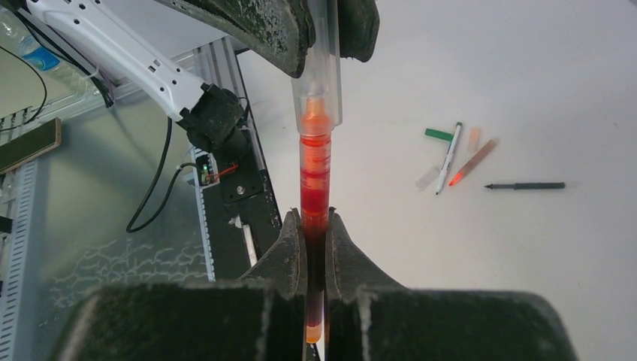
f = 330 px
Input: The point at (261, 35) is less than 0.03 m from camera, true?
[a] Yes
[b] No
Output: [b]
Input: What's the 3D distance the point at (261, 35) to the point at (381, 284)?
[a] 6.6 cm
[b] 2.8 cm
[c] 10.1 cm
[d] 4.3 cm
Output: [a]
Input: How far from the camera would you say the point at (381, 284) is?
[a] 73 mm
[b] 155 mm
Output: [a]
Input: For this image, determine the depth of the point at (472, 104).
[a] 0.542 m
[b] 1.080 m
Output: [a]
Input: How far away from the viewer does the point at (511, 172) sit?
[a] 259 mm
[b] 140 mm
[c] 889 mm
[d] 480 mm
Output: [d]
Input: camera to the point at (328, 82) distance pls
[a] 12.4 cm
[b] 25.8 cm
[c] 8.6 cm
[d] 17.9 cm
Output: [c]
